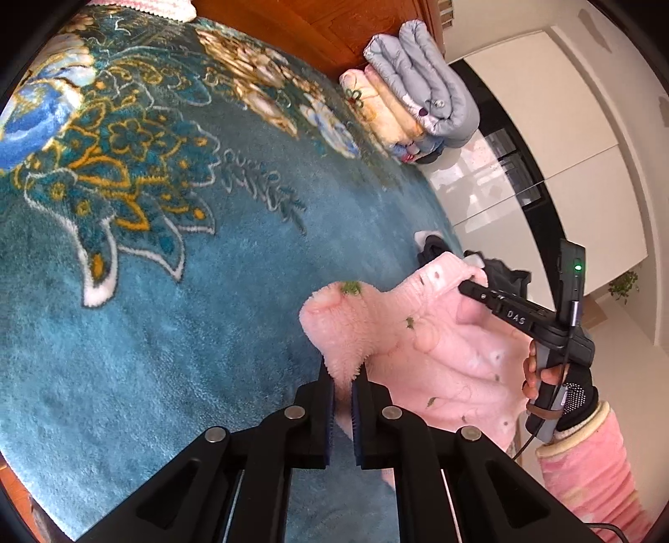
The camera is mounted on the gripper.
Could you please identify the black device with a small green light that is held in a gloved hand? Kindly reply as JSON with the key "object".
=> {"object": "hand-held gripper"}
how far away is the spot at (391, 442) from the camera in this shot
=> 7 cm.
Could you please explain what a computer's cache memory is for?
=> Cache memory keeps frequently used data close to the processor so that it can be reached more quickly.
Depth estimate for the teal floral plush blanket @ (188, 292), please.
=> 11 cm.
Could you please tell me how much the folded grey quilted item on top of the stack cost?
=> I'm sorry, but the photo can't tell me what it cost.
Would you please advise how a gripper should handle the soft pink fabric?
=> Please pinch a fold of it gently but securely, and lift it slowly so that it doesn't snag or slip.
